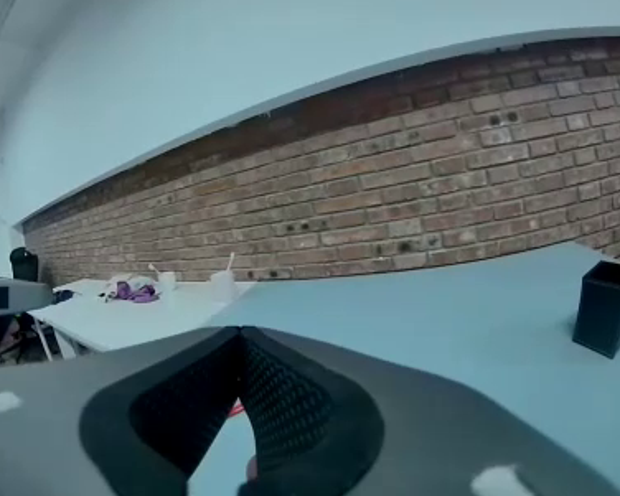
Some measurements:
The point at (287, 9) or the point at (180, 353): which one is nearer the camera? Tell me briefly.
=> That would be the point at (180, 353).
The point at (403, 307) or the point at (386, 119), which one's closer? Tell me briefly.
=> Closer: the point at (403, 307)
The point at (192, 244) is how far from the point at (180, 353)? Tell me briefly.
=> That's roughly 111 cm.
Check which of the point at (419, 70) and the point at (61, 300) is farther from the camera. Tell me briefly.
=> The point at (61, 300) is farther.
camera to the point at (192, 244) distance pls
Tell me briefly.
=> Roughly 107 cm from the viewpoint.
